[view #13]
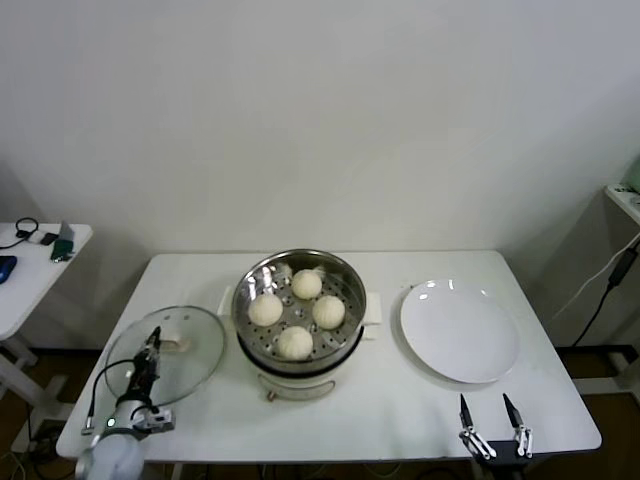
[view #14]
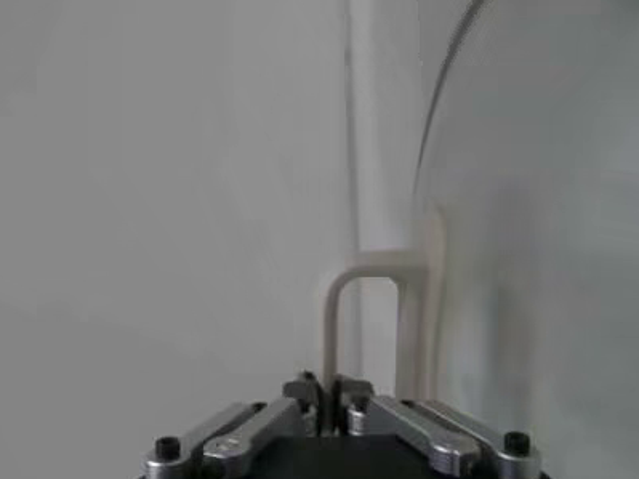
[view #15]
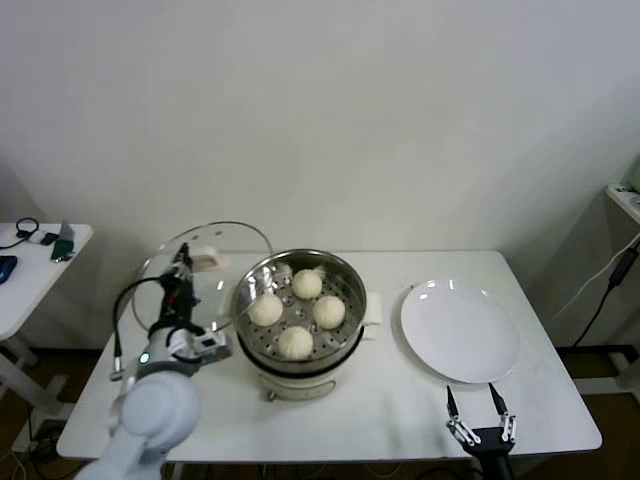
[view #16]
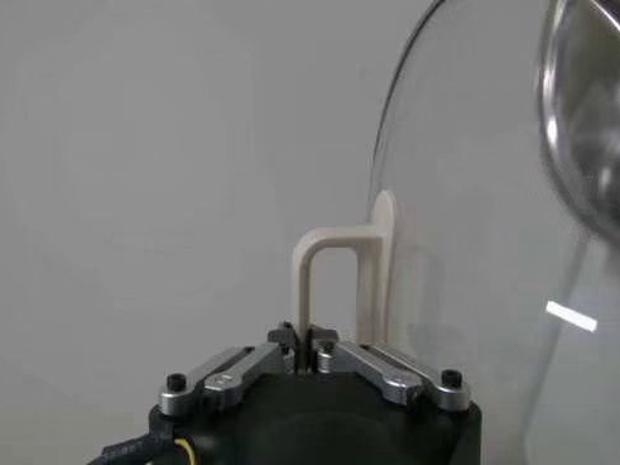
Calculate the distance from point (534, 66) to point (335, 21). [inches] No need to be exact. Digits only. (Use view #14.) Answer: 15
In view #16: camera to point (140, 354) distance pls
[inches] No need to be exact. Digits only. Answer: 23
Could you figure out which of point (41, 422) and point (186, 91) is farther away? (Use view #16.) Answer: point (41, 422)
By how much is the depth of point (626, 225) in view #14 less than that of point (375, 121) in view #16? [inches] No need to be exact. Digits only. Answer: 14
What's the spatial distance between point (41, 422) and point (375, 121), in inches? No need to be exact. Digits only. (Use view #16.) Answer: 26
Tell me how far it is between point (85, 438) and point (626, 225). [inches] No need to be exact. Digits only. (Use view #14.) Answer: 23
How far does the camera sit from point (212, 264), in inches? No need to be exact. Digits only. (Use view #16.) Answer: 22
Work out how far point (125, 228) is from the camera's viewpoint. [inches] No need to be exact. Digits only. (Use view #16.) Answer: 21
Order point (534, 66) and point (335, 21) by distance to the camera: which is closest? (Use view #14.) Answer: point (534, 66)
